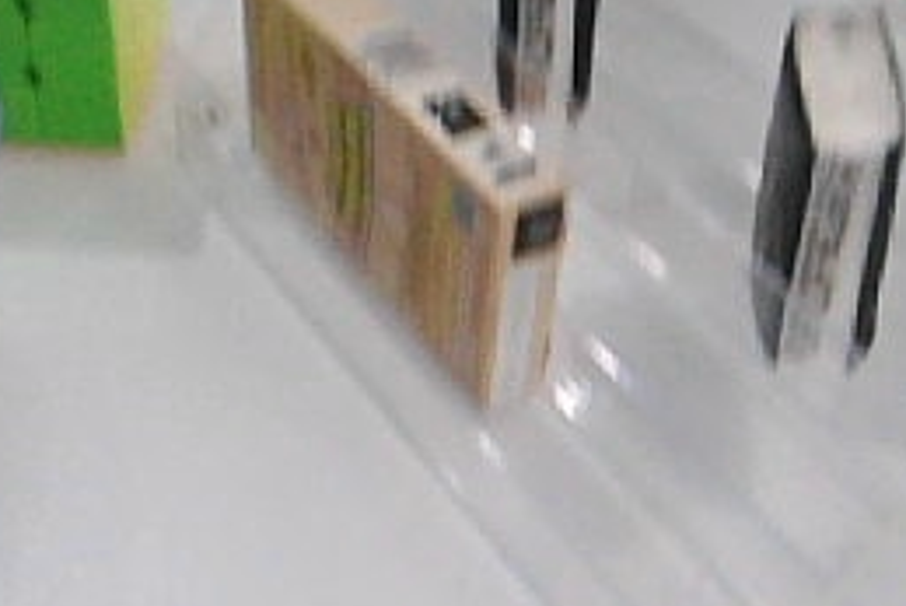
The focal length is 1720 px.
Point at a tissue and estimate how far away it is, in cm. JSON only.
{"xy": [823, 183], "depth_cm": 39.8}
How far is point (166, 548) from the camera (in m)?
0.497
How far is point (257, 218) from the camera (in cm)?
59.4
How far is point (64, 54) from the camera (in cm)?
58.5
